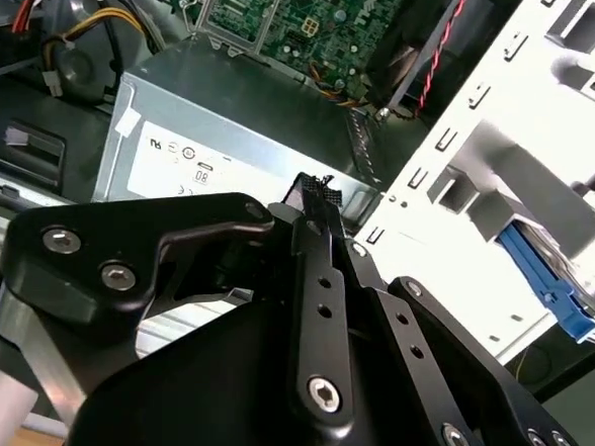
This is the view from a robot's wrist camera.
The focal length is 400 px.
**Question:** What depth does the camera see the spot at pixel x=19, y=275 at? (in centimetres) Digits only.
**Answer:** 6.7

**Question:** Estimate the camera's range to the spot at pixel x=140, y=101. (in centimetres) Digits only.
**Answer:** 19.2

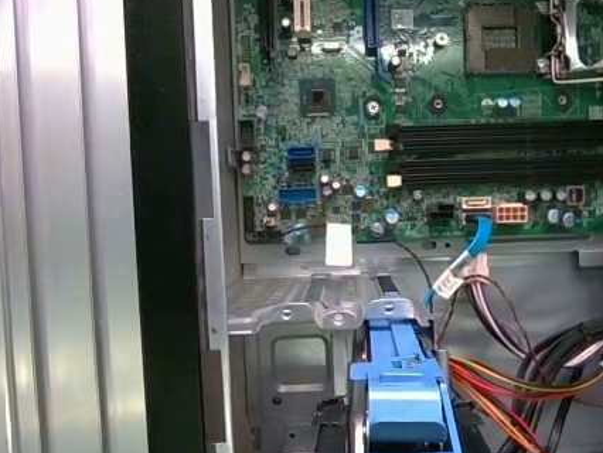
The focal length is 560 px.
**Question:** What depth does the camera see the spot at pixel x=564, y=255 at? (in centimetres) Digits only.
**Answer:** 33.8

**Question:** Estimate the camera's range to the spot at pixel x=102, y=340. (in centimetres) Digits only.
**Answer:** 37.2

